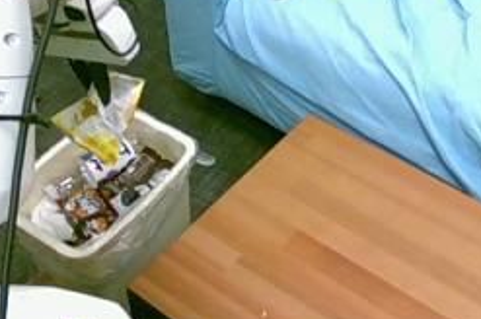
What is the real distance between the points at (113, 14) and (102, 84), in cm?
14.4
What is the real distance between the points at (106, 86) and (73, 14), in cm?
16.9
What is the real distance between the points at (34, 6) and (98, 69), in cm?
22.2
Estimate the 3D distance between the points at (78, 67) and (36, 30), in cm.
8.1
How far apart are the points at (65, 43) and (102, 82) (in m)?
0.085
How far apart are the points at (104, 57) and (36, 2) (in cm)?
17.5
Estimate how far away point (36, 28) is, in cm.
110.4
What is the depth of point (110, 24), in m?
1.026
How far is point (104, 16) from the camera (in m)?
1.018
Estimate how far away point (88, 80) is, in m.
1.143
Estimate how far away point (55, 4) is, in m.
0.924
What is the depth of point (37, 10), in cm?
91.8
